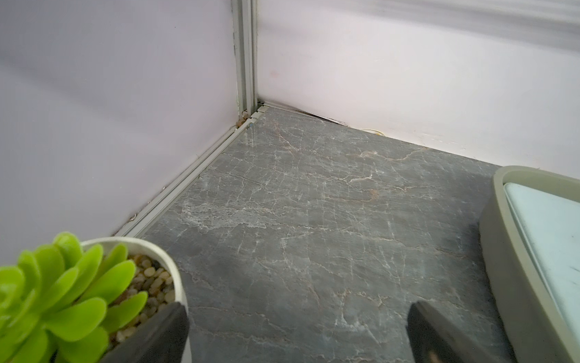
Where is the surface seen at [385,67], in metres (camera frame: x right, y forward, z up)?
(0.161, 0.390, 0.180)

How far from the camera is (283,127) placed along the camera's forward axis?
16.37 inches

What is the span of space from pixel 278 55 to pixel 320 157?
0.21 meters

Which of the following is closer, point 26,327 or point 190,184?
point 26,327

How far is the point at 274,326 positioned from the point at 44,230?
0.22 metres

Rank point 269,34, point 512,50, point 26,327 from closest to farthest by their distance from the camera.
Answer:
point 26,327 < point 512,50 < point 269,34

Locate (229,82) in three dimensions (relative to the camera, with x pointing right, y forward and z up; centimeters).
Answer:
(-11.0, 42.6, 16.9)

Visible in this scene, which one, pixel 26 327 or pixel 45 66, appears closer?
pixel 26 327

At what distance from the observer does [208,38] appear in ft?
1.15

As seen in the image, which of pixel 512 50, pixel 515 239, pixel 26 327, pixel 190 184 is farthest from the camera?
pixel 512 50

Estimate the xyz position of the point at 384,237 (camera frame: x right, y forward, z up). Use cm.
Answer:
(10.6, 25.8, -5.8)

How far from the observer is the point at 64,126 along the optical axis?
20.7 cm

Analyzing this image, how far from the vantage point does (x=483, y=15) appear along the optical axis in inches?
12.54

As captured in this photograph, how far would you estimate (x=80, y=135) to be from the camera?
220 millimetres

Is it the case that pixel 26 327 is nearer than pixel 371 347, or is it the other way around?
pixel 26 327

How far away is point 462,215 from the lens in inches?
11.41

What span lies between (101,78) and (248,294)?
23.7 cm

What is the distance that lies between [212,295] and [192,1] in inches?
13.25

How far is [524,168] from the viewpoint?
0.26m

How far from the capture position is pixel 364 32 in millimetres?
374

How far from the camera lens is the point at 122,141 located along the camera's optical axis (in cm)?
26.2

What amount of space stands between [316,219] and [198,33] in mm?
291

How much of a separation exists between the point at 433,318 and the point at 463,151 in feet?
1.44
